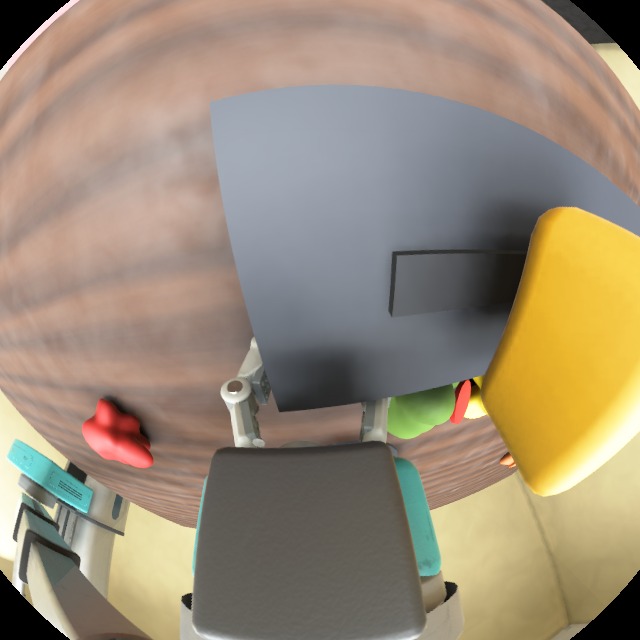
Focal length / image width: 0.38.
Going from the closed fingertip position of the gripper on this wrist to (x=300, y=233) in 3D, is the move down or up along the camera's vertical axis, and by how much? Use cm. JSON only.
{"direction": "up", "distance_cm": 3.4}

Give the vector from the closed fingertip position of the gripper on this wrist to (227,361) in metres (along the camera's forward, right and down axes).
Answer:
(0.012, -0.047, 0.007)

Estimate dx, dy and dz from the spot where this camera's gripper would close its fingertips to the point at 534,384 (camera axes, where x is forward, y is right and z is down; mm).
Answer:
(-88, 45, -5)

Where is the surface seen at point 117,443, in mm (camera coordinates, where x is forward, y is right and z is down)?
(124, -154, 94)

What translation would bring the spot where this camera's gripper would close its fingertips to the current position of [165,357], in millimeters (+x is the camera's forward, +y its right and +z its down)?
(7, -87, 6)

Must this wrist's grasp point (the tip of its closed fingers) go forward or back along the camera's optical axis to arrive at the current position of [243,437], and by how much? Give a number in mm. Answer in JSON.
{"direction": "back", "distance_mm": 46}

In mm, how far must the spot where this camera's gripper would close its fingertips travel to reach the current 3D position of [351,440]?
121

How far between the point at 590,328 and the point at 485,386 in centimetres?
3.2

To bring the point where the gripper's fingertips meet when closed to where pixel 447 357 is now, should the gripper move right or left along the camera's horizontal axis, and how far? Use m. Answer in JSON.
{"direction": "right", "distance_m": 0.049}

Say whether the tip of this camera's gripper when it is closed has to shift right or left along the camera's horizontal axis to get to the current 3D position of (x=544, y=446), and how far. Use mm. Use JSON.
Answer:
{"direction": "right", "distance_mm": 46}

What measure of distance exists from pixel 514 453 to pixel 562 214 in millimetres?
47

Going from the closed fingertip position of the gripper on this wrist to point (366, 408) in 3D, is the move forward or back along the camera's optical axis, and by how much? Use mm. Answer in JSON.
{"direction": "back", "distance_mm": 37}

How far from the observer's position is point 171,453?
0.20m

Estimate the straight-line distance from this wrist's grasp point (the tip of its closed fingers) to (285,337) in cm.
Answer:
5.7

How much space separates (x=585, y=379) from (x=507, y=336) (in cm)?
2.1

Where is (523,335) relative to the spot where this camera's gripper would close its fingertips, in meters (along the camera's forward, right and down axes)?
(-0.085, 0.043, -0.013)

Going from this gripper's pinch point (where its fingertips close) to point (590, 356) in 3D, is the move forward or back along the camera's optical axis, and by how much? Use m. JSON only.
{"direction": "back", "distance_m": 0.100}

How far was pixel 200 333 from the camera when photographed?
0.12 metres

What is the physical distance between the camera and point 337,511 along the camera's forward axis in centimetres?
2.7

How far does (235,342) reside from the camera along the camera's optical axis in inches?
4.88
